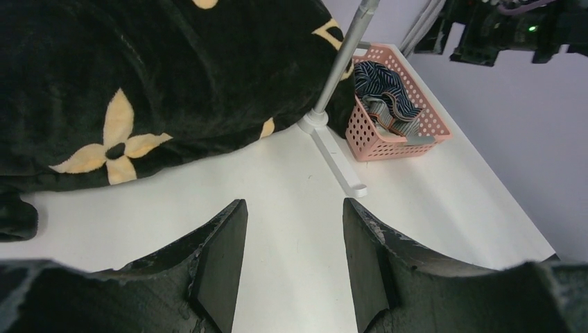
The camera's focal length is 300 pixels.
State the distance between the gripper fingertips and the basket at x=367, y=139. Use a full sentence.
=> The separation between the fingertips and the basket at x=367, y=139 measures 434 millimeters.
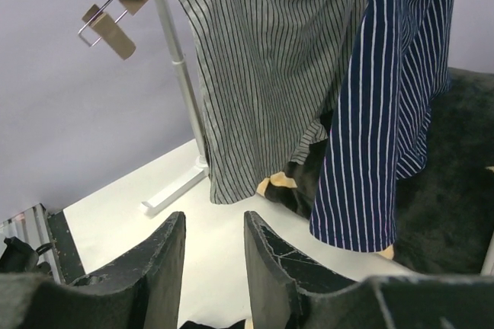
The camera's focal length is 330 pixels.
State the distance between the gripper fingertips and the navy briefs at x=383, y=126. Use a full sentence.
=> The separation between the fingertips and the navy briefs at x=383, y=126 measures 148 millimeters.
